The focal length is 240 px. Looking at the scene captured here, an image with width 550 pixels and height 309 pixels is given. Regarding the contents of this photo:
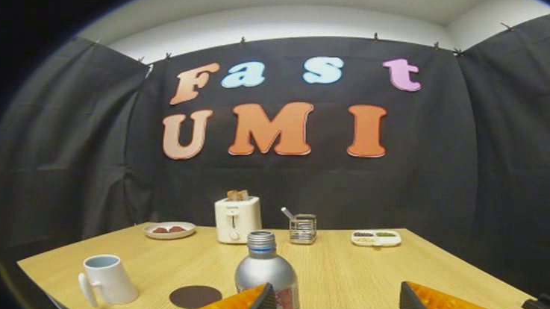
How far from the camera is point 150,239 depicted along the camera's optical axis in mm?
747

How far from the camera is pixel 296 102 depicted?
105.9cm

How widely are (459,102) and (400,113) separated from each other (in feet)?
1.00

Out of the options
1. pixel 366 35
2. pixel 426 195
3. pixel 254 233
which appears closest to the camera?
pixel 254 233

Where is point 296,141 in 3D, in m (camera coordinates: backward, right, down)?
(-1.028, 0.088, -0.064)

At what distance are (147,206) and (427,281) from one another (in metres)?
1.19

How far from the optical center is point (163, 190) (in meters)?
1.11

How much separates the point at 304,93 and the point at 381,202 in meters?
0.64

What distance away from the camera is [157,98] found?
1.20 m

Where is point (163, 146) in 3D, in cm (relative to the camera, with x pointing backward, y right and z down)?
(-116.7, -57.5, -7.2)

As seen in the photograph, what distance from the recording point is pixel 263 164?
104.2cm

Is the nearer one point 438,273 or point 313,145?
point 438,273

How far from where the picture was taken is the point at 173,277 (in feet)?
1.42

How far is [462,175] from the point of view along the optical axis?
0.81 metres

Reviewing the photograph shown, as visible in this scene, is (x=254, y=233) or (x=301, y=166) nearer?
(x=254, y=233)

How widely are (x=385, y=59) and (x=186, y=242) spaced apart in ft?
3.98

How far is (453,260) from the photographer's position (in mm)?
416

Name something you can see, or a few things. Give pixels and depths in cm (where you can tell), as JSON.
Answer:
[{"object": "white cup", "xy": [109, 281]}, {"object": "silver bottle", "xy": [265, 268], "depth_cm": 19.0}, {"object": "small mesh holder", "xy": [302, 228]}, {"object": "dark round coaster", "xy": [195, 296], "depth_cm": 34.8}, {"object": "white toaster", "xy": [238, 217], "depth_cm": 71.2}, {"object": "white divided tray", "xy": [375, 238], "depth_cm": 65.1}]
